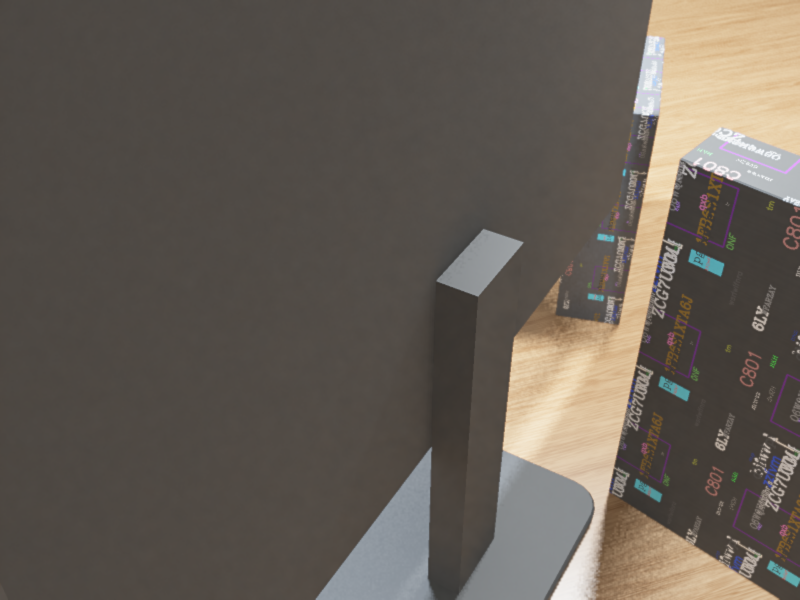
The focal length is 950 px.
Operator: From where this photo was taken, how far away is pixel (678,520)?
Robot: 70.8 centimetres
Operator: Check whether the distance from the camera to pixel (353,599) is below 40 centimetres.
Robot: no
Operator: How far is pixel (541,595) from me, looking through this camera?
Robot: 66.7 centimetres
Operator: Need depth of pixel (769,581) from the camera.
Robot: 67.3 centimetres
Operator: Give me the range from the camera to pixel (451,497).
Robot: 60.7 centimetres
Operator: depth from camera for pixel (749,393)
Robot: 60.4 centimetres
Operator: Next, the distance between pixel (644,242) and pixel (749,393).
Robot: 41.8 centimetres
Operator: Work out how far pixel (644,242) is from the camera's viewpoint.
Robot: 100.3 centimetres
